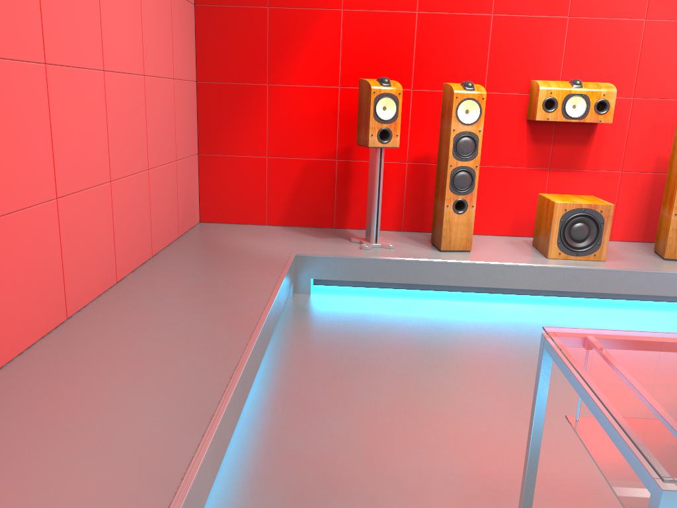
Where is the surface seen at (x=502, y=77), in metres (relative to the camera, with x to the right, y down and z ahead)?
(1.11, -1.20, 3.99)

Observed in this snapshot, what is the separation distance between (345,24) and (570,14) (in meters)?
1.49

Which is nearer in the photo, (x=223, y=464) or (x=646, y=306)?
(x=223, y=464)

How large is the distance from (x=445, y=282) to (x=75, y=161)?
215cm

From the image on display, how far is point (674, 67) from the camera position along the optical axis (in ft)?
12.9

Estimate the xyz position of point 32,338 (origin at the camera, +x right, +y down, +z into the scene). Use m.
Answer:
(-1.12, 0.31, 2.15)

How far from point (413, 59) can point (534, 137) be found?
100 cm

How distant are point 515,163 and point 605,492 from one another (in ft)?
8.88

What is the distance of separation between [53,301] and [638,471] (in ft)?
6.96

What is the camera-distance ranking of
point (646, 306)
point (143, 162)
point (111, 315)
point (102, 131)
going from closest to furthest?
point (111, 315)
point (102, 131)
point (143, 162)
point (646, 306)

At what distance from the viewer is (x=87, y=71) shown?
248 cm

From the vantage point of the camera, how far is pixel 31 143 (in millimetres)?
2086

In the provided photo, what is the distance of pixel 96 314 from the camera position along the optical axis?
2474mm

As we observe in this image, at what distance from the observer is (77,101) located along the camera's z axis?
94.8 inches

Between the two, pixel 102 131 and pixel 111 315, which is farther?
pixel 102 131

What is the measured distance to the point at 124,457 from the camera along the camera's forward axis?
4.96 ft

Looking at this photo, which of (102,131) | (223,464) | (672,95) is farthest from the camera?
(672,95)

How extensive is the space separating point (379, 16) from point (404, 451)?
296 centimetres

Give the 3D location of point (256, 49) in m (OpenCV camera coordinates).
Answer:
(-0.56, -1.40, 4.01)

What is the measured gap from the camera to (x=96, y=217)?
2634 millimetres

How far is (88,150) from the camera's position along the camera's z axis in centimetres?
253

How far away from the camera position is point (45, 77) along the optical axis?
216cm
